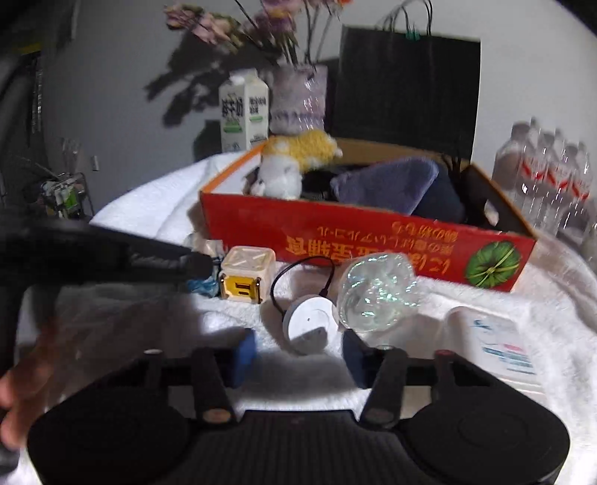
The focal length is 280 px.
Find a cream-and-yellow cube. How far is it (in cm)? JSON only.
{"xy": [247, 271], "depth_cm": 21.4}
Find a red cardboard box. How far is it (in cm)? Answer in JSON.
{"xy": [485, 258], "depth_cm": 20.6}
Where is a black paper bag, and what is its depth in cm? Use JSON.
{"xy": [407, 91], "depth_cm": 36.8}
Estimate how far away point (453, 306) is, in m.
0.211
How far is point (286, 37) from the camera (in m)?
0.361
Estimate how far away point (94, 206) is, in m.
1.317
